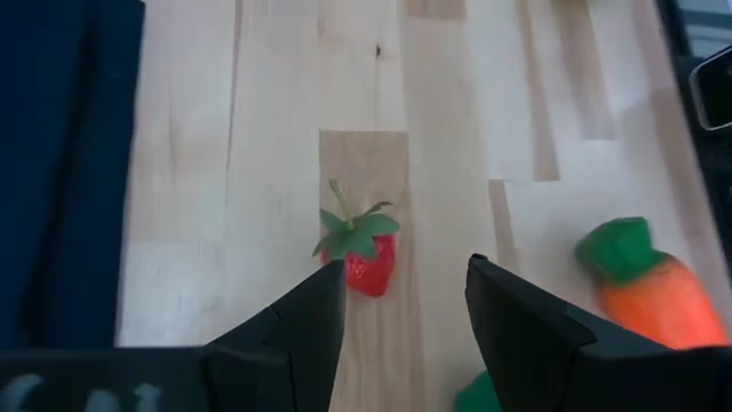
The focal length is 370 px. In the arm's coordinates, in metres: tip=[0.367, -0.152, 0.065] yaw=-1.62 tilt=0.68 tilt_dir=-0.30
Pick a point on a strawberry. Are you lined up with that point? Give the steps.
Strawberry: at (365, 252)
Where the gripper would land if it went straight down: (371, 290)
Gap right in the picture ≈ -0.005 m
Gap up in the picture ≈ 0.014 m
Picture right, in the arm's axes = (cos(yaw), sin(yaw)) = (cos(-1.62), sin(-1.62)) = (-0.049, -0.999)
Picture up, in the arm's axes = (-sin(yaw), cos(yaw)) = (0.999, -0.049)
Move = gap right × picture right + gap up × picture up = -0.005 × (-0.049, -0.999) + 0.014 × (0.999, -0.049) = (0.014, 0.004) m
Goal = tip + move = (0.367, -0.152) + (0.014, 0.004) = (0.381, -0.148) m
Distance to move = √(0.014² + 0.004²) = 0.015 m
Lined up (within 0.02 m)? 0.015 < 0.02, so yes
